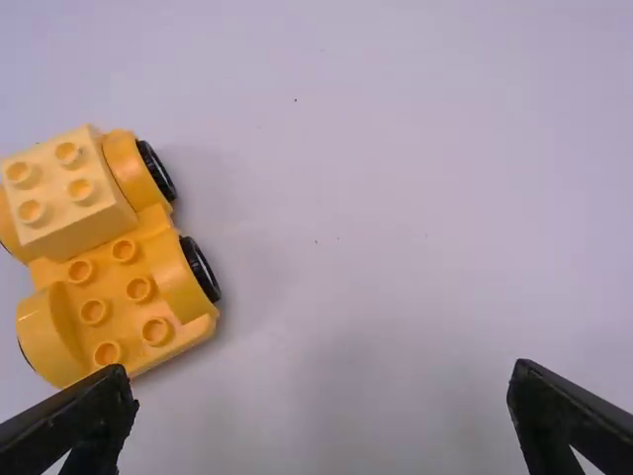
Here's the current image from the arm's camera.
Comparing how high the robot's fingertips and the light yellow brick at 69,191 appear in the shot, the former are lower.
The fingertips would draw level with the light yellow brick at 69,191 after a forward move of 1.9 inches.
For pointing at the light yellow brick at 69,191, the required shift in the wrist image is up.
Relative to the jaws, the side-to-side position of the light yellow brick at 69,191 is 3.2 inches to the left.
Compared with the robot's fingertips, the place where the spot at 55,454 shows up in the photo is lower.
